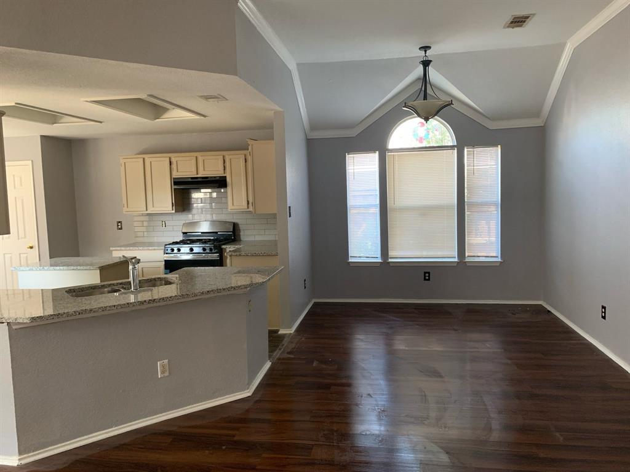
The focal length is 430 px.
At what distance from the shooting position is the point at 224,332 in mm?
3127

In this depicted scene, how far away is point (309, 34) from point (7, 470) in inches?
154

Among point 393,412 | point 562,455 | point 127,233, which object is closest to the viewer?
point 562,455

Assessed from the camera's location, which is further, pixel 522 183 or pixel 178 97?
pixel 522 183

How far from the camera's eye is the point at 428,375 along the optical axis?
355 cm

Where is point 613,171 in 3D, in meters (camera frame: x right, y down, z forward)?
(2.55, -0.55, 3.68)

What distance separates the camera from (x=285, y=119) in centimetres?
459

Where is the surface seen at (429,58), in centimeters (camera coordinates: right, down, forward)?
(129, -200, 484)

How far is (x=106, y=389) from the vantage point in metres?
2.69

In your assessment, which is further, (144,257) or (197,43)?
(144,257)

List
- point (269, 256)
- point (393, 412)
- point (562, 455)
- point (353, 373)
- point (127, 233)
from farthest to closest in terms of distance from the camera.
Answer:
point (127, 233) → point (269, 256) → point (353, 373) → point (393, 412) → point (562, 455)

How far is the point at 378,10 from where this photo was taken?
140 inches

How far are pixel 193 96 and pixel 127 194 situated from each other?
8.03 ft

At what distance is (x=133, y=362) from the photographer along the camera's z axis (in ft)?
9.13

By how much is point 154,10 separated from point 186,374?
8.03 ft

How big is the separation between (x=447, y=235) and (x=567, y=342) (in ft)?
6.72

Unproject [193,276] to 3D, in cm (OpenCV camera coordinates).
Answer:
(-94, 31, 332)

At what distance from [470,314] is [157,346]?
12.7 ft

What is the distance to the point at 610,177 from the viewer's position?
373 centimetres

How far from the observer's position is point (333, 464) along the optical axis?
238cm

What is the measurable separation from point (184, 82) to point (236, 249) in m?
2.08

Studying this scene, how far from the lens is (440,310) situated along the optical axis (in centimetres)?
555

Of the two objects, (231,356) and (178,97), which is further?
(178,97)
